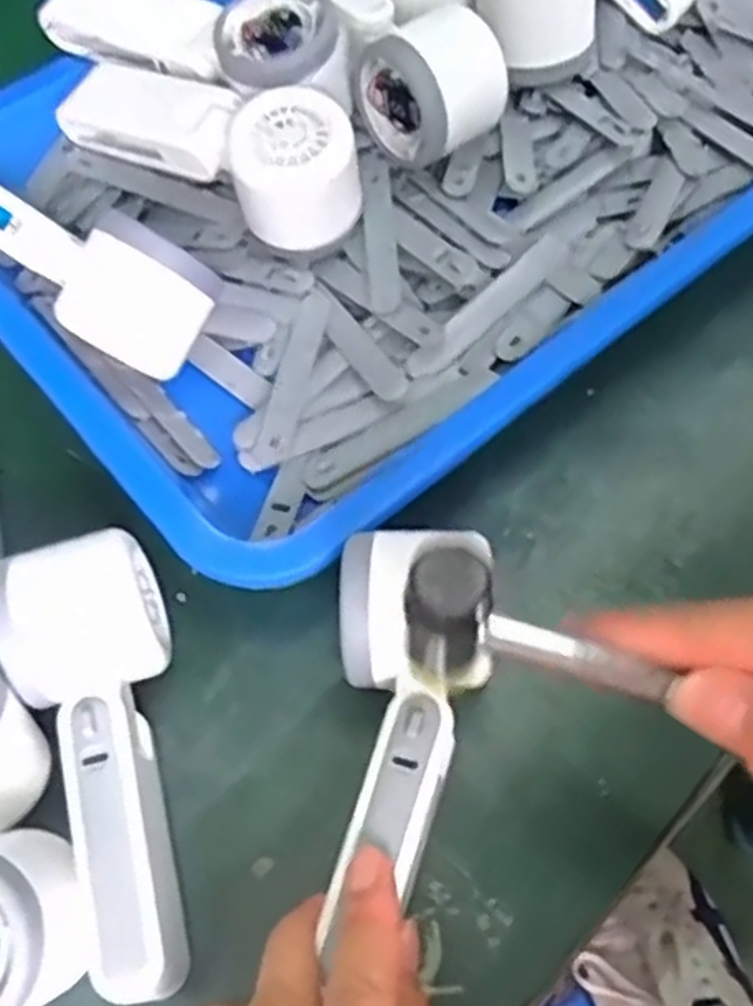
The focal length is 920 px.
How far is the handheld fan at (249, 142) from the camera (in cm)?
44.7
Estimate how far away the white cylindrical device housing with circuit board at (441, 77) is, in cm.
44.6
